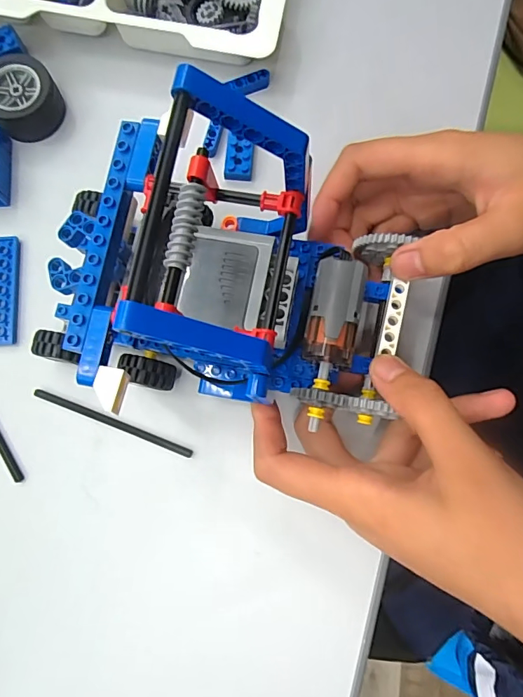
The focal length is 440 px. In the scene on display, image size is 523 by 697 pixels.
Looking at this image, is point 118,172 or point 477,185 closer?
point 118,172

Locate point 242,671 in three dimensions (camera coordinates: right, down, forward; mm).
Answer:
(-15, 243, 335)

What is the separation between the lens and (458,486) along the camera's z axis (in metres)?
0.168

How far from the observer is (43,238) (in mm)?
256

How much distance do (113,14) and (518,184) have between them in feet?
0.769

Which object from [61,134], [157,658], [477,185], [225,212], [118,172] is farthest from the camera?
[157,658]

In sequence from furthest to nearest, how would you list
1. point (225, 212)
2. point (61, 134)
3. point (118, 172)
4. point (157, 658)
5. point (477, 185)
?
point (157, 658), point (61, 134), point (225, 212), point (477, 185), point (118, 172)

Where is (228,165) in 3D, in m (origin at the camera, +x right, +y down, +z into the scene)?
(-0.020, -0.108, 0.261)

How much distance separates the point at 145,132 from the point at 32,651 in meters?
0.360

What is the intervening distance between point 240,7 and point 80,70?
106 millimetres

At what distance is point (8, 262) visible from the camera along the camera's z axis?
250 mm

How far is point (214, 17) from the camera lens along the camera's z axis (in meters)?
0.268

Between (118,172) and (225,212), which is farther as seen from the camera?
(225,212)

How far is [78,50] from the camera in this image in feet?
0.897

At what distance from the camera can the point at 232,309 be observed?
0.190 metres

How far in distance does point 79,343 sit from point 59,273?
4.3 centimetres

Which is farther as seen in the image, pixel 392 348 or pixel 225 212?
pixel 225 212

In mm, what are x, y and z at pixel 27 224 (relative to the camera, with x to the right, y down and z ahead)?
(-140, -74, 258)

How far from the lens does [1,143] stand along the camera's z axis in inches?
10.09

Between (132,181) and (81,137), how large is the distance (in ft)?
0.429

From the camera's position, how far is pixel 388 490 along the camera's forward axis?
17.8cm

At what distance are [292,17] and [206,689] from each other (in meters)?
0.467

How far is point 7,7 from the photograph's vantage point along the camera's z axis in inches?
9.73
